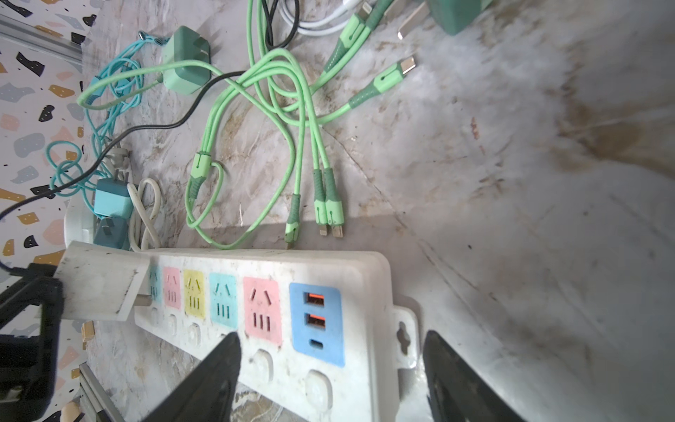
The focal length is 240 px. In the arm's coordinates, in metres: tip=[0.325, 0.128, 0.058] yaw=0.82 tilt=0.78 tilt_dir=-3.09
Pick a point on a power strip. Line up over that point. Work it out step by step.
Power strip: at (310, 311)
Going straight down, the gripper lands at: (349, 333)
Offset right in the picture: about -0.023 m
Offset up in the picture: about 0.004 m
Picture right, in the arm's axes = (cos(yaw), sin(yaw)) = (cos(0.82), sin(0.82)) = (0.682, 0.731)
Picture up, in the arm's axes = (-sin(yaw), cos(yaw)) = (-0.731, 0.682)
Move = offset right * picture right + offset up * picture up = -0.023 * (0.682, 0.731) + 0.004 * (-0.731, 0.682) = (-0.019, -0.014) m
Target = tip + move = (0.325, 0.128) + (-0.019, -0.014) = (0.306, 0.114) m
Length of the move = sqrt((-0.019)^2 + (-0.014)^2) = 0.024 m
Lined up before moving (within 0.02 m)? 0.024 >= 0.02, so no
